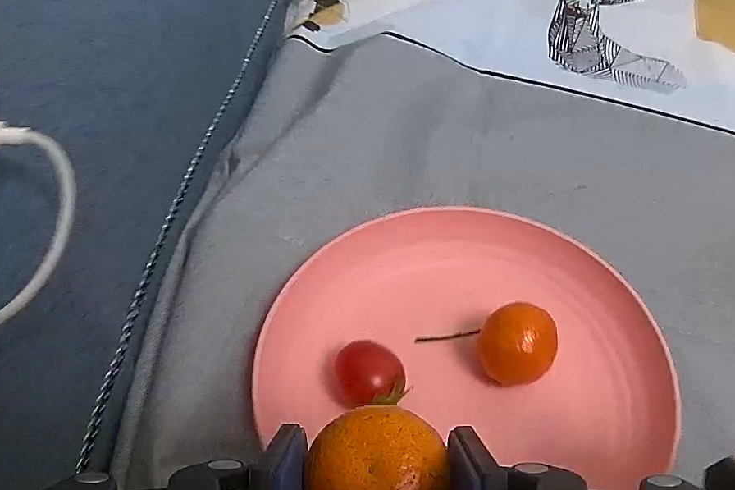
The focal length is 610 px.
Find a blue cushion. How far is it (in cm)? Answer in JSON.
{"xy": [70, 72], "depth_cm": 21.9}
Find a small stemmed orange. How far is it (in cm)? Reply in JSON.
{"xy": [517, 343], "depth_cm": 27.0}
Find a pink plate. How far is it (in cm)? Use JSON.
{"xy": [603, 318], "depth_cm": 30.4}
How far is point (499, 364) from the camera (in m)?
0.275
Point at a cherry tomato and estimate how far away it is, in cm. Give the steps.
Pixel: (369, 372)
Edges: (332, 377), (403, 367)
Size in pixels = √((403 − 332)² + (377 − 367)²) = 72 px
Physical size ≈ 3.2 cm
Depth = focal length × physical size / size in pixels = 610 × 3.2 / 72 = 27.1 cm
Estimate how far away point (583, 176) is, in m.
0.386
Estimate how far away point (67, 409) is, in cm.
21.0
